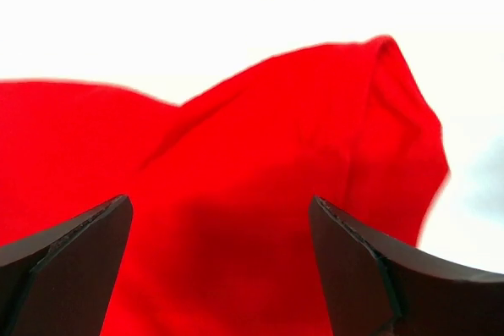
Q: Tell me how far the end effector's fingertips are from the red cloth seen at (250, 214).
A: About 2.3 in.
